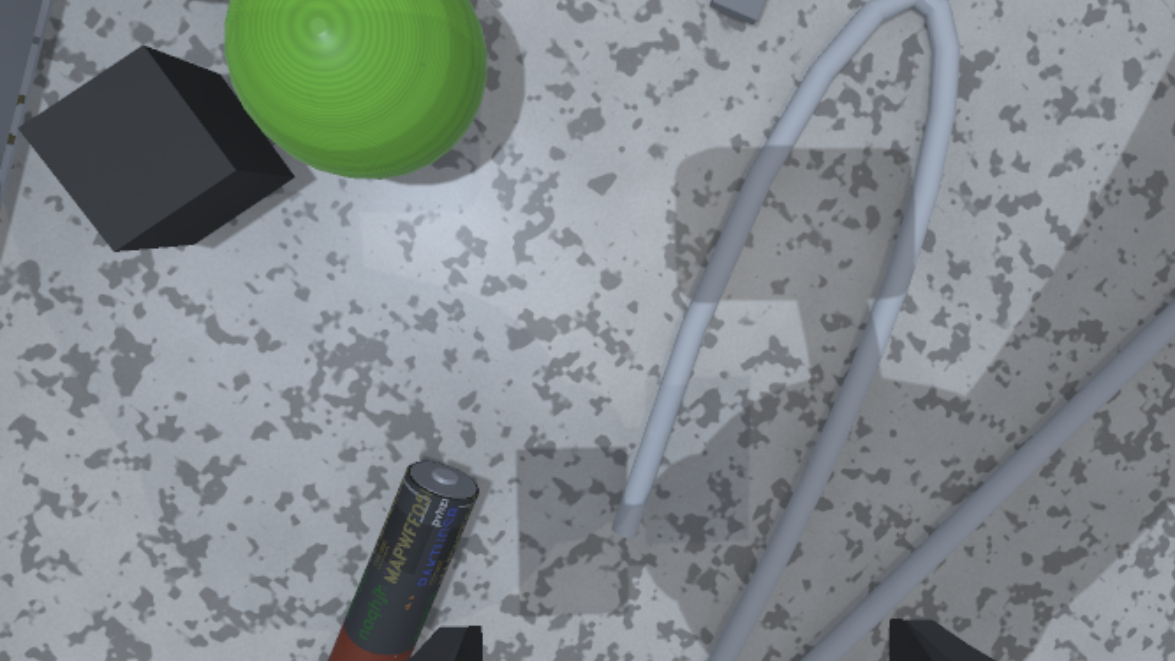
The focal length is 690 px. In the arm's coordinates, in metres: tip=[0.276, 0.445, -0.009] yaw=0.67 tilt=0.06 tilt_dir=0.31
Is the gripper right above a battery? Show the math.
Battery: at (395, 586)
Spot straight below the gripper: (648, 488)
Gap right in the picture ~ -0.060 m
Gap up in the picture ~ -0.016 m
Picture right, in the arm's axes = (cos(yaw), sin(yaw)) = (cos(0.67), sin(0.67)) = (0.784, 0.621)
Picture up, in the arm's axes = (-sin(yaw), cos(yaw)) = (-0.621, 0.784)
Move = gap right * picture right + gap up * picture up = -0.060 * (0.784, 0.621) + (-0.016) * (-0.621, 0.784) = (-0.037, -0.050) m
Target = tip + move = (0.276, 0.445) + (-0.037, -0.050) = (0.239, 0.395) m
Distance to move = sqrt((-0.037)**2 + (-0.050)**2) = 0.062 m
Lined up (within 0.02 m)? 0.062 >= 0.02, so no
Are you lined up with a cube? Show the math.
Cube: at (155, 152)
Spot straight below the gripper: (648, 488)
Gap right in the picture ~ -0.100 m
Gap up in the picture ~ 0.082 m
Picture right, in the arm's axes = (cos(yaw), sin(yaw)) = (cos(0.67), sin(0.67)) = (0.784, 0.621)
Picture up, in the arm's axes = (-sin(yaw), cos(yaw)) = (-0.621, 0.784)
Move = gap right * picture right + gap up * picture up = -0.100 * (0.784, 0.621) + 0.082 * (-0.621, 0.784) = (-0.129, 0.002) m
Target = tip + move = (0.276, 0.445) + (-0.129, 0.002) = (0.147, 0.447) m
Distance to move = sqrt((-0.129)**2 + 0.002**2) = 0.129 m
Lined up (within 0.02 m)? 0.129 >= 0.02, so no
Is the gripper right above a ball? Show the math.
Ball: at (354, 51)
Spot straight below the gripper: (648, 488)
Gap right in the picture ~ -0.055 m
Gap up in the picture ~ 0.098 m
Picture right, in the arm's axes = (cos(yaw), sin(yaw)) = (cos(0.67), sin(0.67)) = (0.784, 0.621)
Picture up, in the arm's axes = (-sin(yaw), cos(yaw)) = (-0.621, 0.784)
Move = gap right * picture right + gap up * picture up = -0.055 * (0.784, 0.621) + 0.098 * (-0.621, 0.784) = (-0.104, 0.043) m
Target = tip + move = (0.276, 0.445) + (-0.104, 0.043) = (0.172, 0.488) m
Distance to move = sqrt((-0.104)**2 + 0.043**2) = 0.113 m
Lined up (within 0.02 m)? 0.113 >= 0.02, so no
